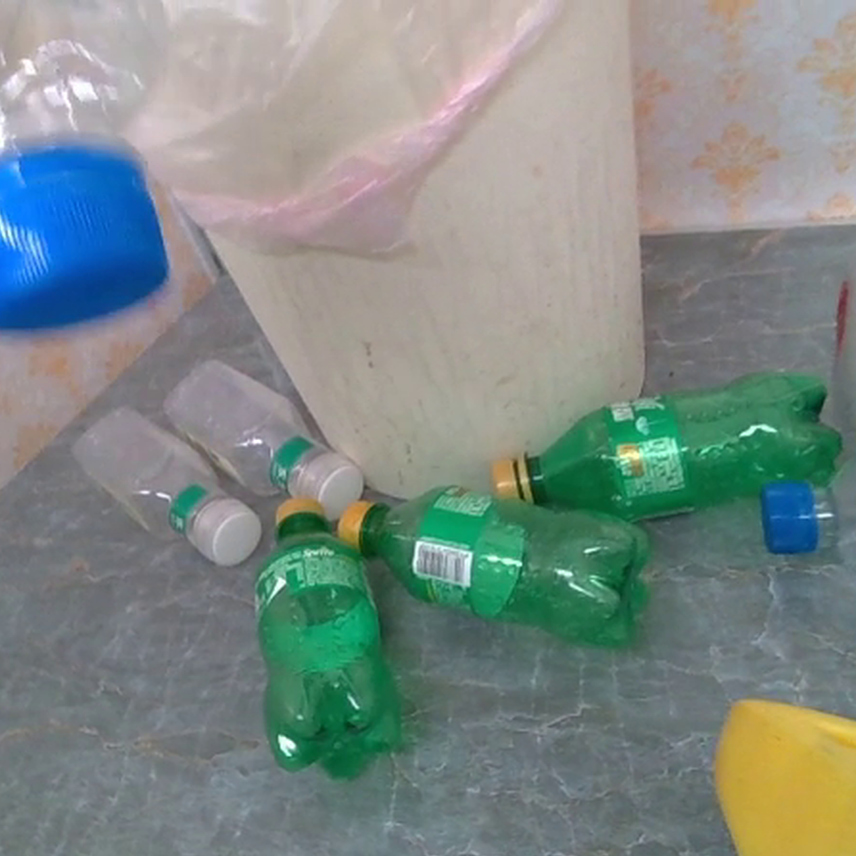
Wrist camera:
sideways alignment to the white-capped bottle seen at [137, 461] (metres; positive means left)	0.140
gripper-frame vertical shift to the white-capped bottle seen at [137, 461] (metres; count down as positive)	0.158
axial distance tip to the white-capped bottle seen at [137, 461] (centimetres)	39.3
